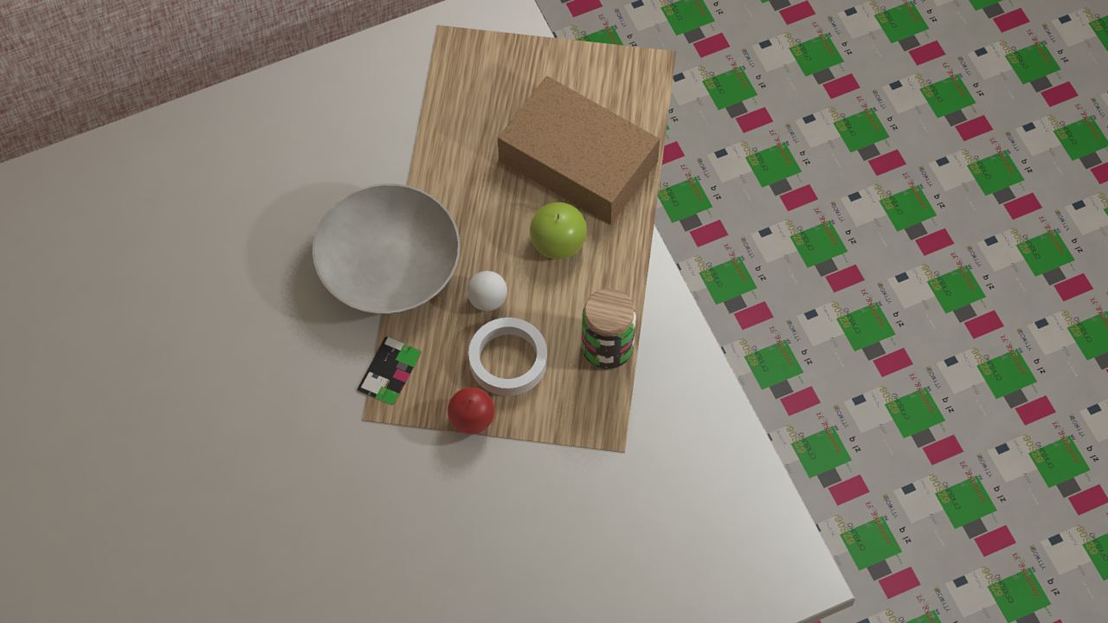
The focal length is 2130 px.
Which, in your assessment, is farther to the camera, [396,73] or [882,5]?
[882,5]

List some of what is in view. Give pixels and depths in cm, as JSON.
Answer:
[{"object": "ball", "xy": [486, 291], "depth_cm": 279.6}, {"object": "bowl", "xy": [386, 248], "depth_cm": 287.7}]

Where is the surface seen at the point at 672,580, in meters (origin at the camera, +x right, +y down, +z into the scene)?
(0.148, 0.336, 2.671)

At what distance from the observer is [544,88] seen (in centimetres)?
292.3

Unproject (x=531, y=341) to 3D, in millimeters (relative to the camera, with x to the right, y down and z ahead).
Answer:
(-29, 39, 2805)

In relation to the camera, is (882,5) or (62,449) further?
(882,5)

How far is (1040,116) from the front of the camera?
3.789m

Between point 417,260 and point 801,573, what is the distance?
66.2 cm

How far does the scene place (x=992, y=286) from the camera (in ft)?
11.931

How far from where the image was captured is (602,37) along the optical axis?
3867 millimetres

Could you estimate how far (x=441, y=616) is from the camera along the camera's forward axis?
8.695 feet

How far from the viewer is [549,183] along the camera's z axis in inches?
114.45

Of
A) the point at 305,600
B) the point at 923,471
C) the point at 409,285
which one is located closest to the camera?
the point at 305,600

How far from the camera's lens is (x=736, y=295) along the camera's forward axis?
3630 millimetres

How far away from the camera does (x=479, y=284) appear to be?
279.9 cm

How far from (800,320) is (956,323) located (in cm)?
26.3

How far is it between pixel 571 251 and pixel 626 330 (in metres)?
0.171

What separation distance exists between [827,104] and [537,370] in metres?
1.231
